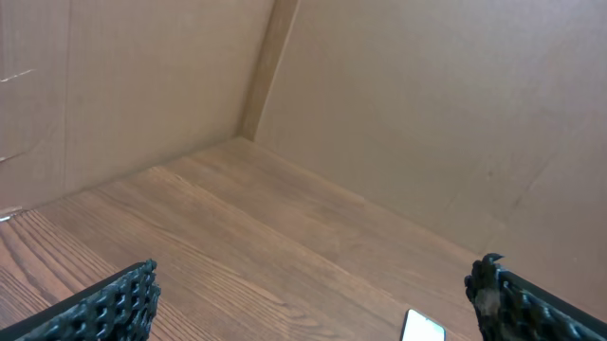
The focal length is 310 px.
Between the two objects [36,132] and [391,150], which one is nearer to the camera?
[36,132]

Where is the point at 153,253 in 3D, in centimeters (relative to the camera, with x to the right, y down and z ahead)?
(-26.4, 14.4, 53.6)

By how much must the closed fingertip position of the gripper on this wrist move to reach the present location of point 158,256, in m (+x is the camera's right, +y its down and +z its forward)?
(-0.253, 0.115, 0.440)

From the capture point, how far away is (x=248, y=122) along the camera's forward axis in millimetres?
1088

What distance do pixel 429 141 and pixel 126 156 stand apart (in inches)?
30.80

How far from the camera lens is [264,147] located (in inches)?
42.59

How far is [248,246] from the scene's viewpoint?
24.77 inches

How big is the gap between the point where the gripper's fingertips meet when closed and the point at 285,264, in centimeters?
54.6

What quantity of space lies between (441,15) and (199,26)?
0.606m

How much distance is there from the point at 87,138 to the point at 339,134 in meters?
0.658

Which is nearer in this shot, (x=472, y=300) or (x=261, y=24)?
(x=472, y=300)

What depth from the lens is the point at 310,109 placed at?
38.95 inches

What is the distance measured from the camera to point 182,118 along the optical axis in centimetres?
80.1

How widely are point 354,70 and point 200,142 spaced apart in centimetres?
50.4

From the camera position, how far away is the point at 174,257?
545 millimetres

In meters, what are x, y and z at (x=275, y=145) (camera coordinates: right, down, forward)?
(-0.100, -0.090, 1.072)

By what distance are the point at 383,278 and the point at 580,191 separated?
1.891 feet

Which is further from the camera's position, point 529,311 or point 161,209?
point 161,209

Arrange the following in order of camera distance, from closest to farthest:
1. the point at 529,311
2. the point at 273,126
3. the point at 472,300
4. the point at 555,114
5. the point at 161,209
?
the point at 529,311 < the point at 472,300 < the point at 161,209 < the point at 555,114 < the point at 273,126

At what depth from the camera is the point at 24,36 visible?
423 mm

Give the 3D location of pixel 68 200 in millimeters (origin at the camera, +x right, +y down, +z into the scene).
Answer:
(-446, 55, 578)

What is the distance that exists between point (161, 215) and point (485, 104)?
0.832m

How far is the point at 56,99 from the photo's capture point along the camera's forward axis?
49.6 centimetres

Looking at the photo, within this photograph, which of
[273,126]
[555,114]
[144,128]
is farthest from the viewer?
[273,126]

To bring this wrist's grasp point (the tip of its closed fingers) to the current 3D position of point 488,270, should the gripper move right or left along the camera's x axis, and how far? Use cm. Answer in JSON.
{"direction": "right", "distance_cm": 5.3}

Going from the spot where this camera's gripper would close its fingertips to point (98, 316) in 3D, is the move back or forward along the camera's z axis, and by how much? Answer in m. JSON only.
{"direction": "back", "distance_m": 0.029}

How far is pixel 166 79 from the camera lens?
0.690m
